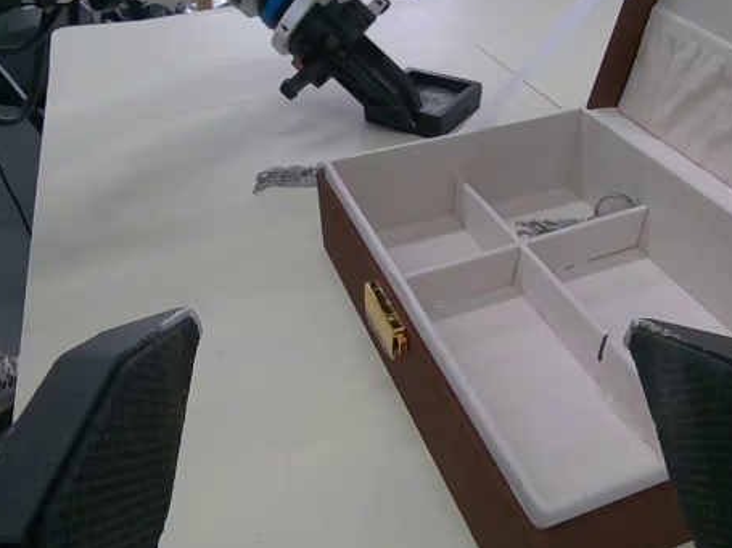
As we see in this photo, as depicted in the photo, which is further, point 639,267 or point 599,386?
point 639,267

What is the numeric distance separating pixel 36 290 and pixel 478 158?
26.1 centimetres

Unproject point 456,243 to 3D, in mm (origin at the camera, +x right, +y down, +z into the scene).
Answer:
(50, -17, 354)

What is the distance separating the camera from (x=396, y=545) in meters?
0.23

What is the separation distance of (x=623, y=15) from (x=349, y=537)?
0.30m

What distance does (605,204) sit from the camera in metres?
0.36

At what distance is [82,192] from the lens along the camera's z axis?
1.396 feet

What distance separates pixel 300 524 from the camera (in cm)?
23.7

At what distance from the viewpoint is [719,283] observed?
303 millimetres

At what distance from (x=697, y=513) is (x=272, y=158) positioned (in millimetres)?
398

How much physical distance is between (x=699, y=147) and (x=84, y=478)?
1.137ft

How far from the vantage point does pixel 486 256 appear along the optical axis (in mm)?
309

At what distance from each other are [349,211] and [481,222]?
8.4 centimetres

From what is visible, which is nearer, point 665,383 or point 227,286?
point 665,383

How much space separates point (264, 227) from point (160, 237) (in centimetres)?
6.4

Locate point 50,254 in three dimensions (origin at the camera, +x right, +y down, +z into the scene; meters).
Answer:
(-0.190, -0.011, 0.376)

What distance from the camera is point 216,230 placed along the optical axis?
385 mm

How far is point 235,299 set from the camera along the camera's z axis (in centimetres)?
33.6

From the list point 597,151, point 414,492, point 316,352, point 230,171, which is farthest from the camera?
point 230,171

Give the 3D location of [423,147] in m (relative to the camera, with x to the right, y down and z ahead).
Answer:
(0.031, -0.069, 0.343)

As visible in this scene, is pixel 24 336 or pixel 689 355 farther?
pixel 24 336

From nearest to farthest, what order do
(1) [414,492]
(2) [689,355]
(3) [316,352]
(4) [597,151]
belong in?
1. (2) [689,355]
2. (1) [414,492]
3. (3) [316,352]
4. (4) [597,151]

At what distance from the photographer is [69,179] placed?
1.441ft
